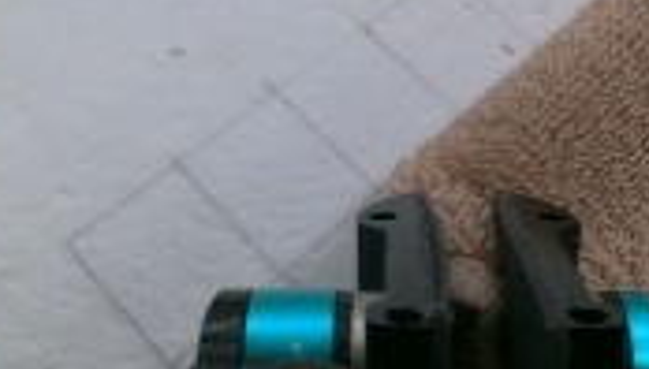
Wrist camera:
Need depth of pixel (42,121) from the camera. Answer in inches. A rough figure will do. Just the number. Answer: 5
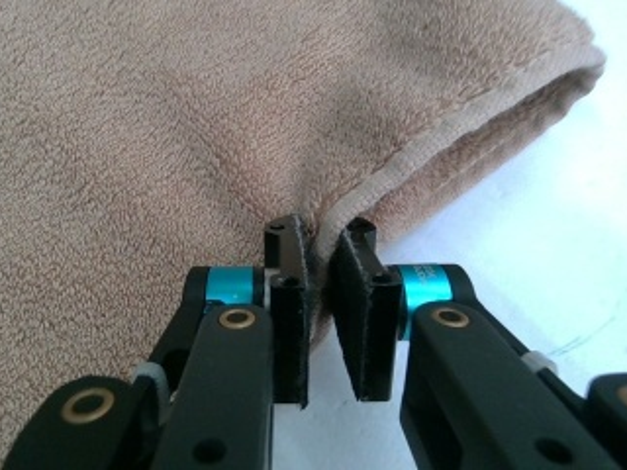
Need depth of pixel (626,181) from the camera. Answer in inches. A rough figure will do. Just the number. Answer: 5
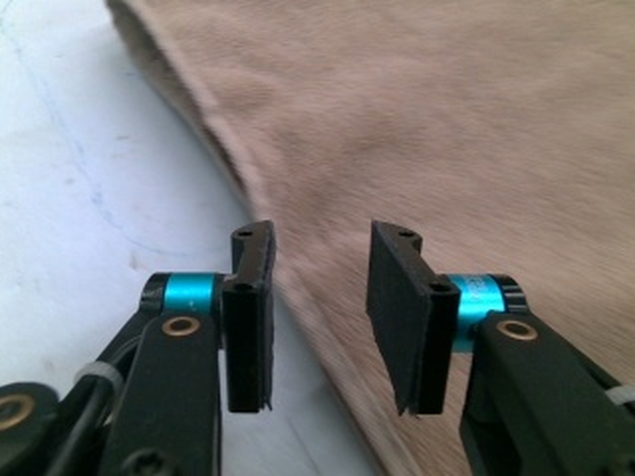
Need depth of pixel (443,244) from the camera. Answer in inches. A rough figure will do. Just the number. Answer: 6
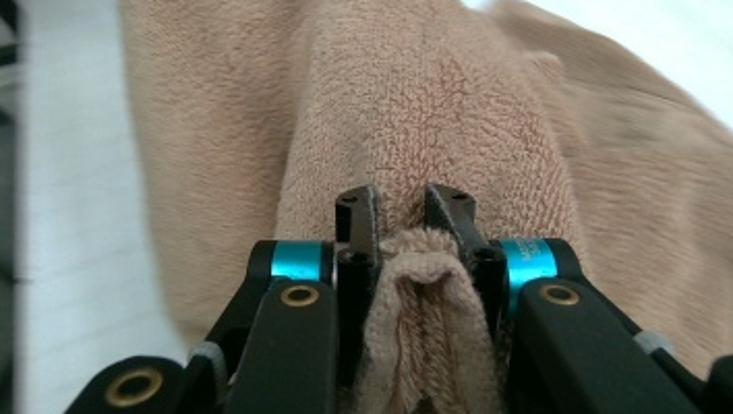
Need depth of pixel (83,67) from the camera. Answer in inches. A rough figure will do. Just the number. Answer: 12
